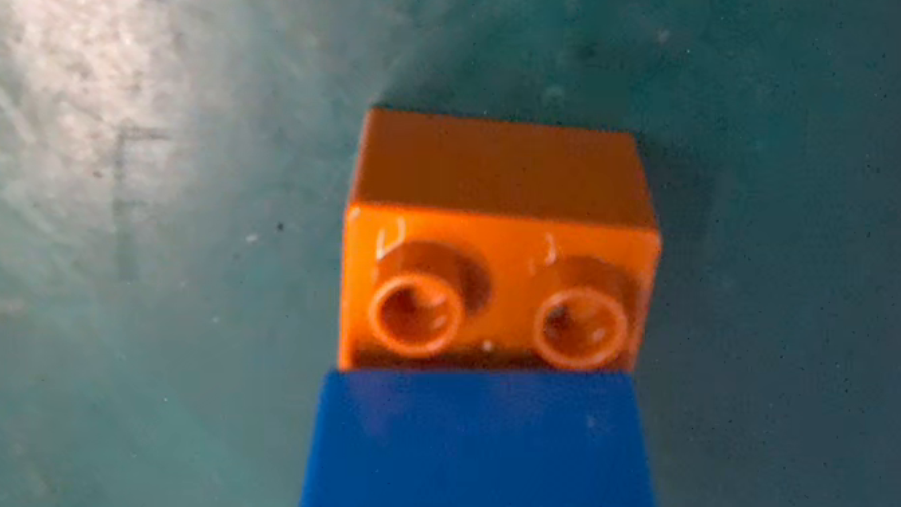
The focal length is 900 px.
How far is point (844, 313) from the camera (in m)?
0.12
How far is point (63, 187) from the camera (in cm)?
11.1
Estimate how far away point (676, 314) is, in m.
0.12
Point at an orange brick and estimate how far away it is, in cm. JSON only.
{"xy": [498, 232], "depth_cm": 8.8}
